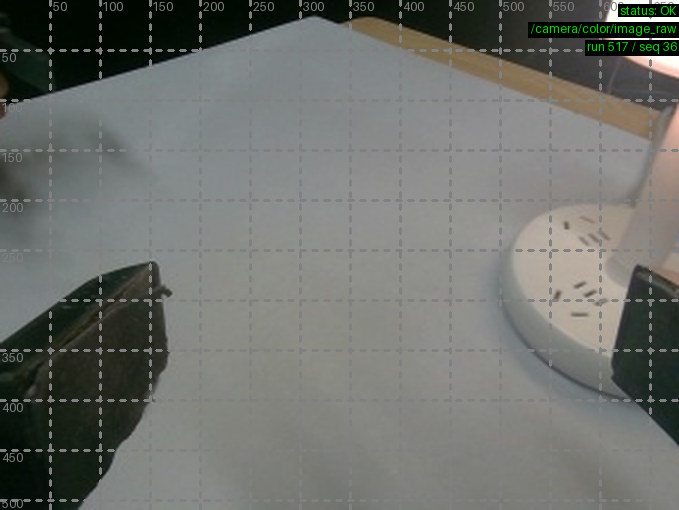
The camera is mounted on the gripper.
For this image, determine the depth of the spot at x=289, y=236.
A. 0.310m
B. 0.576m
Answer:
A.
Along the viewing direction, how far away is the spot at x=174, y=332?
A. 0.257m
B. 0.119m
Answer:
A.
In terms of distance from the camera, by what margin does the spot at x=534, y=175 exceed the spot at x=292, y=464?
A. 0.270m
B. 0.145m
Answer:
B.
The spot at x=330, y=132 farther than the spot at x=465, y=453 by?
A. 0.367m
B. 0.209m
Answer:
B.
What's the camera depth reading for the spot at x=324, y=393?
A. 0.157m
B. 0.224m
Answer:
B.
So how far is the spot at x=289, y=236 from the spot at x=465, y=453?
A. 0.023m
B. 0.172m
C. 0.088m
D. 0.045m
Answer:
B.
